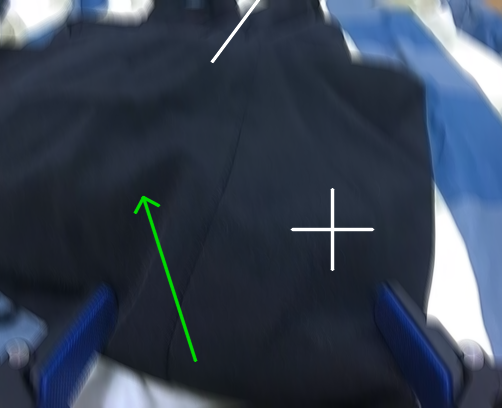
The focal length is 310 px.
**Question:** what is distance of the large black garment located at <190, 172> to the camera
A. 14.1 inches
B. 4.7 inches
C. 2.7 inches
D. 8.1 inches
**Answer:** B

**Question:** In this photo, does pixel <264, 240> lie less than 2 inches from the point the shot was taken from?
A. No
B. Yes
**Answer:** A

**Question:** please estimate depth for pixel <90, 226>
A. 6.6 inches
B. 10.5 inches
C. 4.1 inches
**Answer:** C

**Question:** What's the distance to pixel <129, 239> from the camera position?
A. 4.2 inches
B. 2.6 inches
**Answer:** A

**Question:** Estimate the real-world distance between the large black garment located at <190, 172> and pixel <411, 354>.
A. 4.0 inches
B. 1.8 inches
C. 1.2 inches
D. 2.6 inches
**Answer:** A

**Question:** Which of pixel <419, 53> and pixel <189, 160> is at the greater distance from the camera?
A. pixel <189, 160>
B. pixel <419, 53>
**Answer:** B

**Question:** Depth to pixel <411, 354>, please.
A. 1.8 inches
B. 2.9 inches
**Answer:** B

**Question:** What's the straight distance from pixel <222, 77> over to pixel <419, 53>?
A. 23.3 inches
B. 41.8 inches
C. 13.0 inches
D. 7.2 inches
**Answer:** C

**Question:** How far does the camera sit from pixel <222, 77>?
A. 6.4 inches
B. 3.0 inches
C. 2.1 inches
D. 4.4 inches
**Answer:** A

